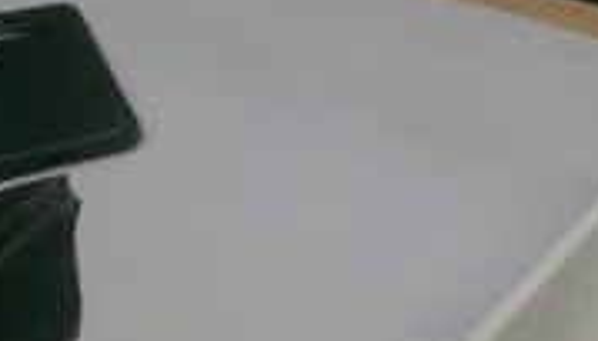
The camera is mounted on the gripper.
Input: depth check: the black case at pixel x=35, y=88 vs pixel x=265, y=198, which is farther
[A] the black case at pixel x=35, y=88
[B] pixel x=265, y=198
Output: [A] the black case at pixel x=35, y=88
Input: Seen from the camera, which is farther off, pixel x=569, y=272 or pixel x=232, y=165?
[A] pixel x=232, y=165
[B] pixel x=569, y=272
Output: [A] pixel x=232, y=165
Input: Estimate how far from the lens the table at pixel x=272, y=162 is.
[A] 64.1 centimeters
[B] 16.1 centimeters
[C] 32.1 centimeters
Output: [C] 32.1 centimeters
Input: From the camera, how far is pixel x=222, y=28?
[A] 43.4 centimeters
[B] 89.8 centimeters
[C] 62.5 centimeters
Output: [A] 43.4 centimeters
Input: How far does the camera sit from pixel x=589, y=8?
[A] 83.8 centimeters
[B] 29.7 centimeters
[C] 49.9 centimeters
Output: [C] 49.9 centimeters
